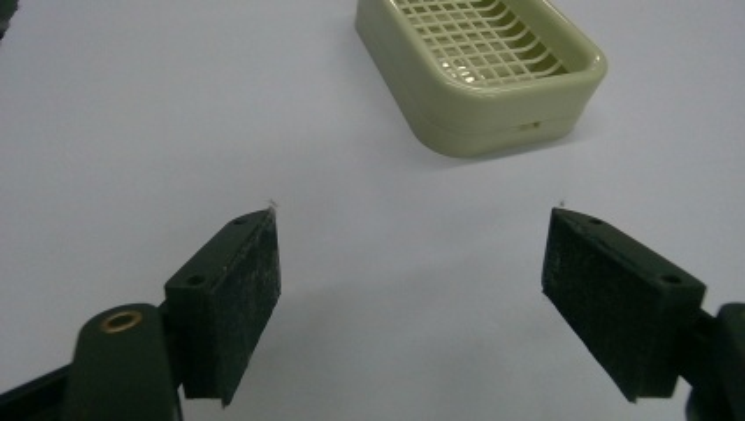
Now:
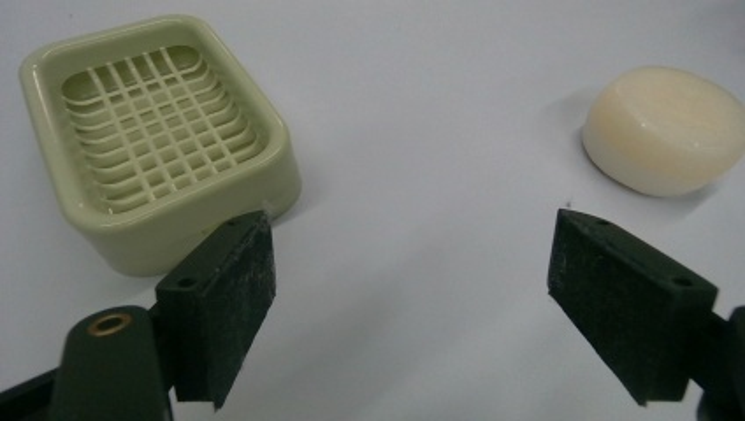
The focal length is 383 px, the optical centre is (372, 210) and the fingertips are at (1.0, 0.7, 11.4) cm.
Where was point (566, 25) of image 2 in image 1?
out of view
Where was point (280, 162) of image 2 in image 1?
[589, 85]
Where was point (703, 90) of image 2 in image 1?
out of view
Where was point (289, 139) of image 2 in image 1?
[603, 67]
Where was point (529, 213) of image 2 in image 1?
out of view
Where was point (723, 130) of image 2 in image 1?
out of view
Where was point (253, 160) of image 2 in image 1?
[565, 76]
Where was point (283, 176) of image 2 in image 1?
[580, 101]
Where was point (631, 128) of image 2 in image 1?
out of view
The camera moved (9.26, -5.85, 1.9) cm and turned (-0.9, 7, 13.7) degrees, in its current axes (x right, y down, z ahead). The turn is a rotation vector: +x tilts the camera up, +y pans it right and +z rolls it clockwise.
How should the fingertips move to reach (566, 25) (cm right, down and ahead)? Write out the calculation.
Same point in image 1: out of view, so can't triangulate
Estimated depth ≈ 27.6 cm
Right of the camera ≈ 14.1 cm
Down from the camera ≈ -13.6 cm
From the fingertips = (right, down, depth) - fingertips = (14.1, -13.6, 27.6) - (1.0, 0.7, 11.4) = (13.1, -14.3, 16.2) cm
Between the fingers? no
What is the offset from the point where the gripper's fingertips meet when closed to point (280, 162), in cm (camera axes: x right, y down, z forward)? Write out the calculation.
Same point in image 1: (589, 85)
Lens distortion: small
Corrected for the turn = (589, 85) rotated by (0.9, -7, -13.7) degrees = (499, 45)
Parallax in x = 499 - 280 = 219 px
Pixels from centre = 499 - 372 = 127 px
Depth = (focal length * move right - pixels from centre * move ahead) / parallax = (383 * 9.26 - 127 * 1.9) / 219 = (3546.58 - 241.3) / 219 = 3305.28 / 219 = 15.1 cm
Right of the camera = (x - centre x) * depth / focal length = (280 - 372) * 15.1 / 383 = -3.6 cm
Down from the camera = (y - centre y) * depth / focal length = (162 - 210) * 15.1 / 383 = -1.9 cm
From the fingertips = (right, down, depth) - fingertips = (-3.6, -1.9, 15.1) - (1.0, 0.7, 11.4) = (-4.6, -2.6, 3.7) cm
Between the fingers? no
